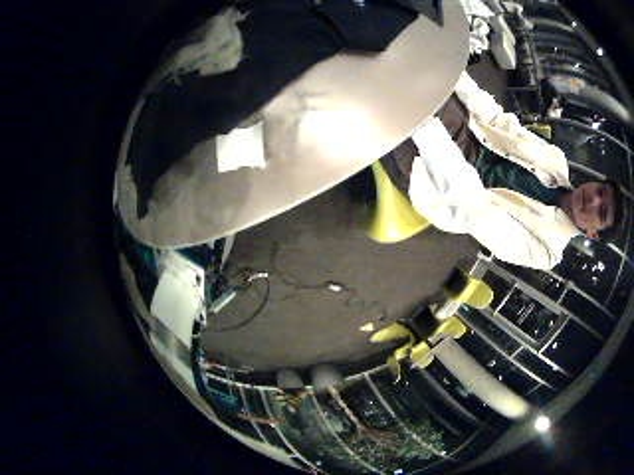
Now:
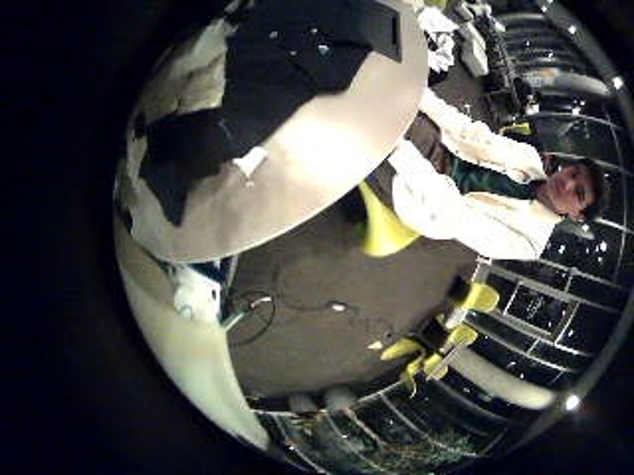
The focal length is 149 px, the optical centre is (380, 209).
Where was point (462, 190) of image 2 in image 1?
[486, 184]
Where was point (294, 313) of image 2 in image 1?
[290, 290]
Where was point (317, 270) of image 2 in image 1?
[318, 249]
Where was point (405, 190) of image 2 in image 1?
[425, 174]
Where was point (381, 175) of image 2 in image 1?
[401, 154]
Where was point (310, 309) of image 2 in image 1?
[306, 287]
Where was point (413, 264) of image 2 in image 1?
[415, 252]
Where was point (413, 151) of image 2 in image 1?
[441, 131]
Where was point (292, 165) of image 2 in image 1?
[292, 123]
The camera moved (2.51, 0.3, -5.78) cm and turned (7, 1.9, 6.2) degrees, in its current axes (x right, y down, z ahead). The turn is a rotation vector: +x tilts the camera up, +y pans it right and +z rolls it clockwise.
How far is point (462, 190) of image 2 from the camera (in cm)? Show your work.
Same point in image 1: (486, 184)
Lens distortion: too large to triangulate
Depth ≈ 51.4 cm
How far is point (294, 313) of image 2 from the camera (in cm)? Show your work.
Same point in image 1: (290, 290)
Lens distortion: too large to triangulate
Depth ≈ 88.9 cm
